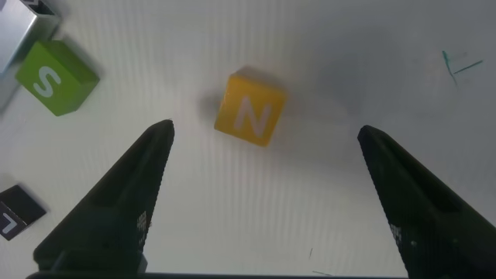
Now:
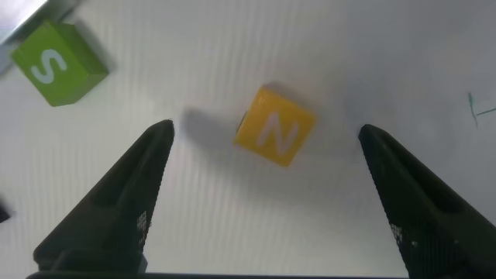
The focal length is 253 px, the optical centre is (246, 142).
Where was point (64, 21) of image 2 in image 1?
[53, 38]
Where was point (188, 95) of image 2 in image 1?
[171, 90]
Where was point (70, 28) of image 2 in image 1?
[59, 44]
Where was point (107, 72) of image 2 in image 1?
[98, 79]
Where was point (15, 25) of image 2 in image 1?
[13, 49]
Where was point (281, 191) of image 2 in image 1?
[269, 168]
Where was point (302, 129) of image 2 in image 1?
[275, 110]
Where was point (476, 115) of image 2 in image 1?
[454, 74]
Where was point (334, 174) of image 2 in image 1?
[316, 148]
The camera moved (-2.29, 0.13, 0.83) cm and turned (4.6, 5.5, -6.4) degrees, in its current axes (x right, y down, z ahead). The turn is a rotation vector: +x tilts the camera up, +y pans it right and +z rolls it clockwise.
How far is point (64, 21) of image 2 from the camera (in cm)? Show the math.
In image 1: (53, 38)
Lens distortion: small
Corrected for the turn = (53, 38) rotated by (-4.6, -5.5, 6.4) degrees = (32, 31)
Shift in x = 32 − 64 = -32 px
Pixels from centre = 32 − 246 = -214 px
Depth = (focal length × move right − pixels from centre × move ahead) / shift = (253 × (-2.29) − (-214) × 0.83) / (-32) = (-579.37 − (-177.62)) / (-32) = -401.75 / (-32) = 12.6 cm
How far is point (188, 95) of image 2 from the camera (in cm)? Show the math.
In image 1: (171, 90)
Lens distortion: small
Corrected for the turn = (171, 90) rotated by (-4.6, -5.5, 6.4) degrees = (150, 100)
Shift in x = 150 − 188 = -38 px
Pixels from centre = 150 − 246 = -96 px
Depth = (focal length × move right − pixels from centre × move ahead) / shift = (253 × (-2.29) − (-96) × 0.83) / (-38) = (-579.37 − (-79.68)) / (-38) = -499.69 / (-38) = 13.1 cm
